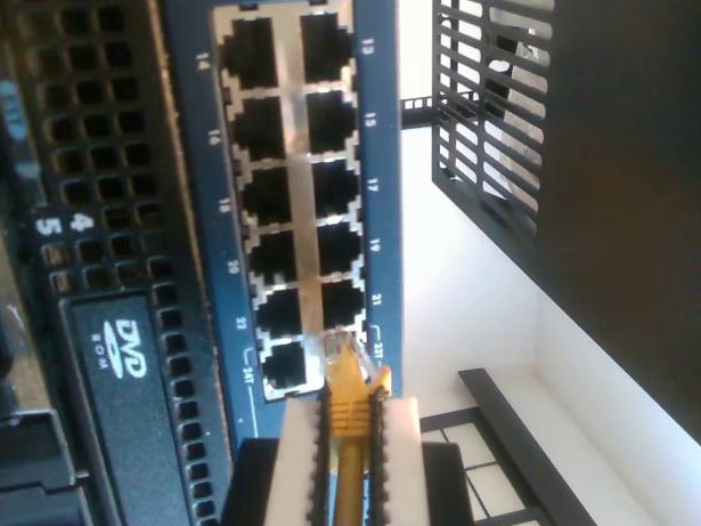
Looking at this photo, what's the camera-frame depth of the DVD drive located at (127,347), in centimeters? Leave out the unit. 13.9
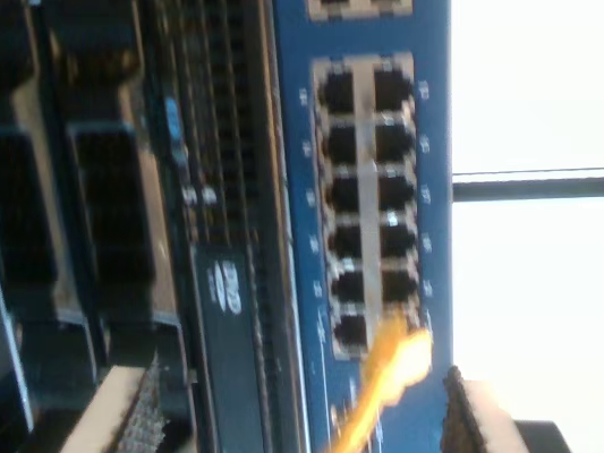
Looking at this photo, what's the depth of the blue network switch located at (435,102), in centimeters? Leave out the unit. 17.7
